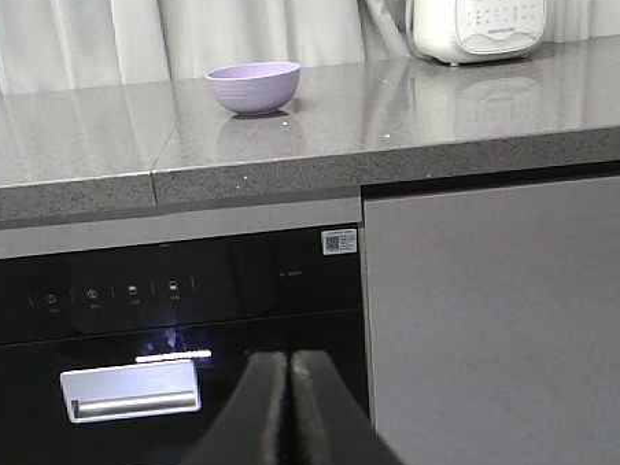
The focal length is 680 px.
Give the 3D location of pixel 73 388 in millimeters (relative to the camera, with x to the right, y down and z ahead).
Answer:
(-291, 193, 840)

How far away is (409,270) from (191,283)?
0.257m

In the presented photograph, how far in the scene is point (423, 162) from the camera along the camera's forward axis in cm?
74.0

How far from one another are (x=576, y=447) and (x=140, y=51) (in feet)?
3.255

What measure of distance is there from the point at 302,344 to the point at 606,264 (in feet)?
1.212

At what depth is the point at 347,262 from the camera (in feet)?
2.637

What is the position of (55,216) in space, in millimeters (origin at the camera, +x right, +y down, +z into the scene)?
(-276, -18, 738)

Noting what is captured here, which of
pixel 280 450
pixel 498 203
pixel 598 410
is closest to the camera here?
pixel 280 450

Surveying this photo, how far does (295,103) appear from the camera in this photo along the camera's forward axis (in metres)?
1.000

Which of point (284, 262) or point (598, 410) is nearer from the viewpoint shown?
point (284, 262)

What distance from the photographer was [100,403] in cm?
85.1

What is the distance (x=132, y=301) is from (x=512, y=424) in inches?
19.96

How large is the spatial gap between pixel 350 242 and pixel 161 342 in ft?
0.852

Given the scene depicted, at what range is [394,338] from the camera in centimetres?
84.4

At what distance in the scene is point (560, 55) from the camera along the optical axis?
118.5cm

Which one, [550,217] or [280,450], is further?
[550,217]

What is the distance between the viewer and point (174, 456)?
34.98 inches

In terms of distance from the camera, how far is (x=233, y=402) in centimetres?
9.5

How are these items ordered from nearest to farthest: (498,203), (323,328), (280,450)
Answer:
(280,450) → (498,203) → (323,328)

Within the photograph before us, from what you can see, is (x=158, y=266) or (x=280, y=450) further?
(x=158, y=266)

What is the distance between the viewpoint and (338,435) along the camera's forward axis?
0.089m

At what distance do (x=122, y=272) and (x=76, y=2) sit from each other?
27.57 inches

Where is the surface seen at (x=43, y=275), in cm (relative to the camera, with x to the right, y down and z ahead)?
(-30.6, 4.9, 78.1)
